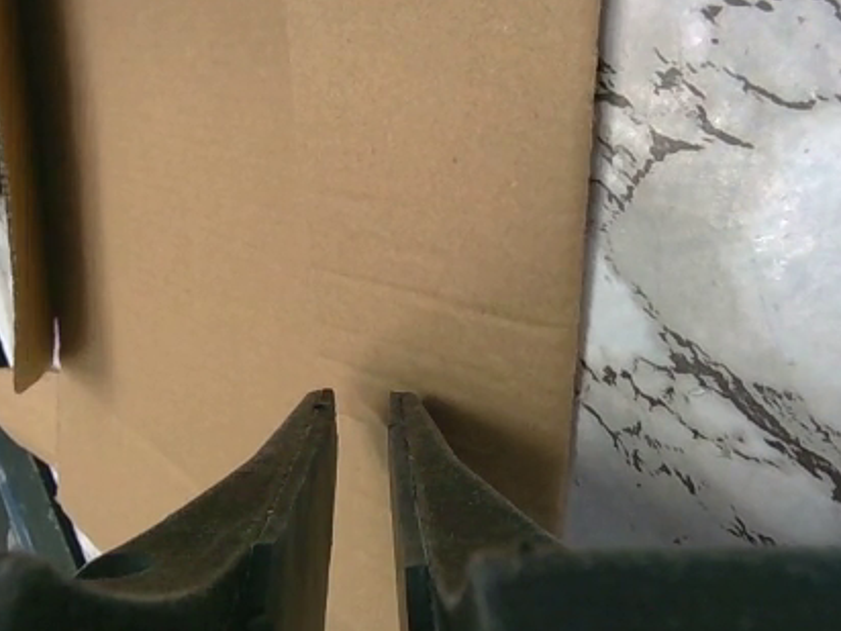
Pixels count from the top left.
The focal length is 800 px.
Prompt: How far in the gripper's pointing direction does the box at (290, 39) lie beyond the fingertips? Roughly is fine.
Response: approx. 3 inches

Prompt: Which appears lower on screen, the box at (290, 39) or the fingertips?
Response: the fingertips

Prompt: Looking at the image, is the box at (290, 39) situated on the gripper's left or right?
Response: left

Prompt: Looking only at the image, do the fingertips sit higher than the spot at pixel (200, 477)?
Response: yes

